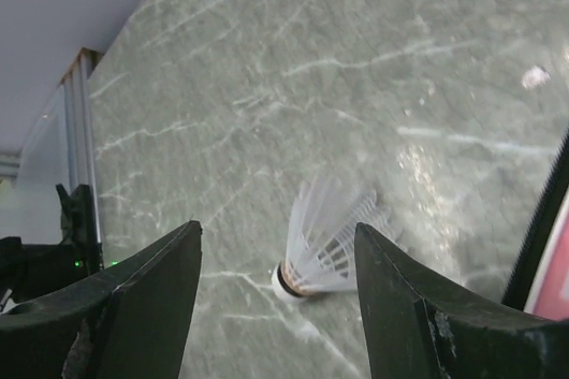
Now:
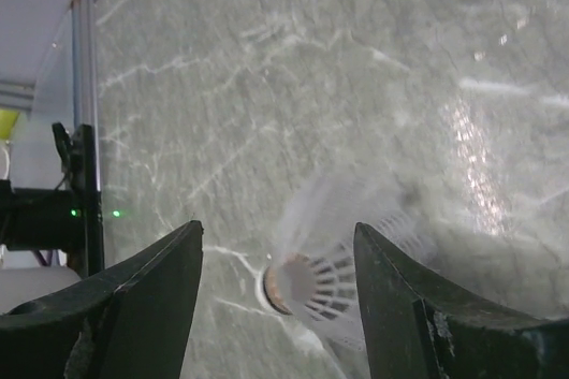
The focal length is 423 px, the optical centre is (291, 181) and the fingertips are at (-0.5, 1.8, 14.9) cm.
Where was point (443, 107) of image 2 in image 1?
[389, 147]
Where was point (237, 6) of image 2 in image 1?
[229, 81]
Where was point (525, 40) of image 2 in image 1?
[434, 101]
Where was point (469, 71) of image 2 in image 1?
[403, 122]
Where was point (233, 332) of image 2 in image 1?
[242, 339]
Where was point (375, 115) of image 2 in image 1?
[343, 155]
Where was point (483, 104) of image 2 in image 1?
[413, 142]
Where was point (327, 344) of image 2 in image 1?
[323, 329]
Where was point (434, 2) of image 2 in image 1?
[376, 78]
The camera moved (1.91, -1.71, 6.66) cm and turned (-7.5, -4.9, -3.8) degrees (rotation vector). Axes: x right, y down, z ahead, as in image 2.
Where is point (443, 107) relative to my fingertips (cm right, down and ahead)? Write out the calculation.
Match in image 1: (389, 147)
Lens distortion: small
Without the rotation = (389, 147) rotated by (7.5, 4.9, 3.8) degrees = (434, 97)
Disparity in y = 97 - 107 = -10 px
Pixels from centre = 97 - 181 = -84 px
Depth = (focal length × move down - pixels from centre × move ahead) / disparity = (423 × (-1.71) - (-84) × 6.66) / (-10) = (-723.33 - (-559.44)) / (-10) = -163.89 / (-10) = 16.4 cm
Right of the camera = (x - centre x) × depth / focal length = (443 - 291) × 16.4 / 423 = 5.9 cm
Down from the camera = (y - centre y) × depth / focal length = (107 - 181) × 16.4 / 423 = -2.9 cm
Offset = (right, down, depth) - fingertips = (5.9, -2.9, 16.4) - (-0.5, 1.8, 14.9) = (6.4, -4.7, 1.5) cm
Between the fingers? no
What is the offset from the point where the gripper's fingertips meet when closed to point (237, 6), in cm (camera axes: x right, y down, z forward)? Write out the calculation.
Match in image 1: (229, 81)
Lens distortion: small
Without the rotation = (229, 81) rotated by (7.5, 4.9, 3.8) degrees = (273, 19)
Disparity in x = 273 - 237 = 36 px
Pixels from centre = 273 - 291 = -18 px
Depth = (focal length × move right - pixels from centre × move ahead) / disparity = (423 × 1.91 - (-18) × 6.66) / 36 = (807.93 - (-119.88)) / 36 = 927.81 / 36 = 25.8 cm
Right of the camera = (x - centre x) × depth / focal length = (237 - 291) × 25.8 / 423 = -3.3 cm
Down from the camera = (y - centre y) × depth / focal length = (6 - 181) × 25.8 / 423 = -10.7 cm
Offset = (right, down, depth) - fingertips = (-3.3, -10.7, 25.8) - (-0.5, 1.8, 14.9) = (-2.8, -12.5, 10.9) cm
Between the fingers? no
